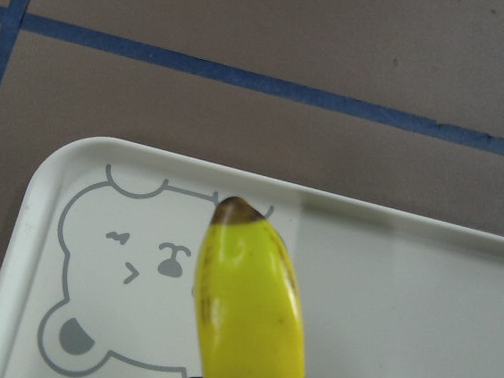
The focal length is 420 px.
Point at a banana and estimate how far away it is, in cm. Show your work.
Location: (247, 295)
Edges: (195, 299), (298, 292)
Apparent span = √((298 - 195)² + (299 - 292)²) = 103 px
Real span ≈ 2.9 cm
Depth = focal length · real span / apparent span = 420 · 2.9 / 103 = 11.8 cm
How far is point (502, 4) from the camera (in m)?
0.244
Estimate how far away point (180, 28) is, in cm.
22.4
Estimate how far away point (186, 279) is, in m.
0.199
